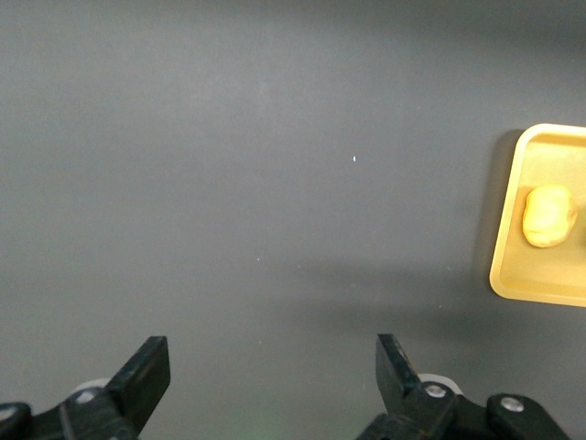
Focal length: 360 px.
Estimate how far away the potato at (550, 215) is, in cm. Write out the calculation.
Physical span ≈ 8.9 cm
Edge pixels: (550, 184), (550, 246)
Apparent span = 246 - 184 = 62 px
Depth = focal length * physical span / apparent span = 360 * 8.9 / 62 = 51.7 cm
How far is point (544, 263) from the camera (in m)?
0.56
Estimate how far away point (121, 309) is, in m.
0.60
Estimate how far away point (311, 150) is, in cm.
54.8
